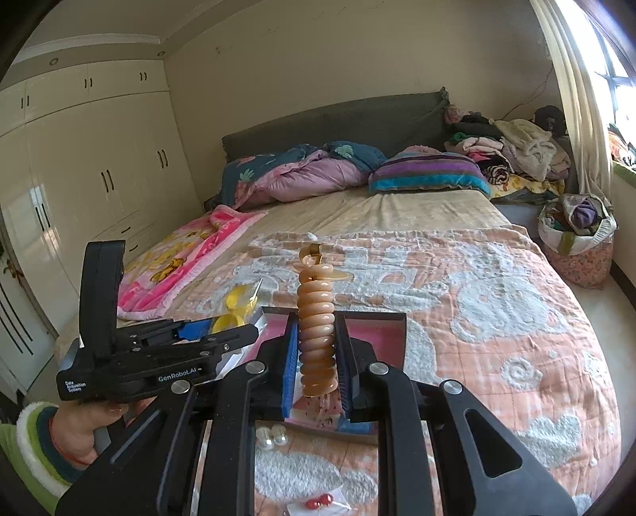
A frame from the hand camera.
The spot at x=193, y=149 lies at roughly 245 centimetres from the camera.
Seen from the camera, the spot at x=234, y=153 lies at a depth of 217 centimetres.
The camera's distance to the spot at x=238, y=104 comes out to 207 centimetres.
In camera coordinates, the spot at x=439, y=133 has a depth of 157 centimetres.
Along the camera's viewing axis, the spot at x=410, y=162 is 109 centimetres out.
In this image, the depth of the spot at x=489, y=393 is roughly 24 centimetres.
